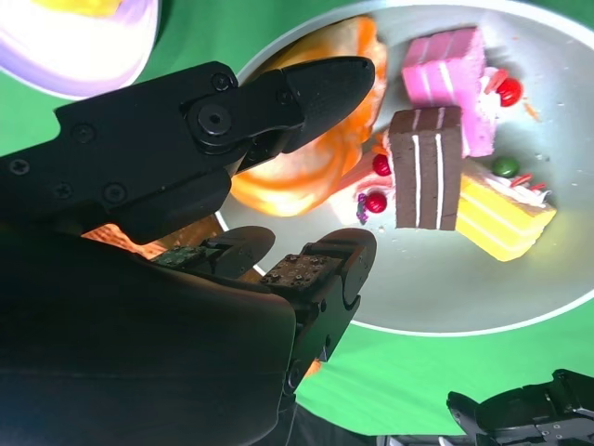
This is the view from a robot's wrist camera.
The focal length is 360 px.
How far is the bowl near (433, 285) from where the picture was taken (mm)? Reply in plain English. Answer: About 244 millimeters.
Any idea how wide the chocolate block near (423, 135) is (mm)? Reply in plain English. Answer: It's about 32 millimeters across.
Camera-to-chocolate block near (423, 135) range (mm)? Reply in plain English. Answer: Somewhere near 169 millimeters.
Looking at this picture, how long is the chocolate block near (423, 135) (mm)? Reply in plain English. Answer: My estimate is 64 millimeters.
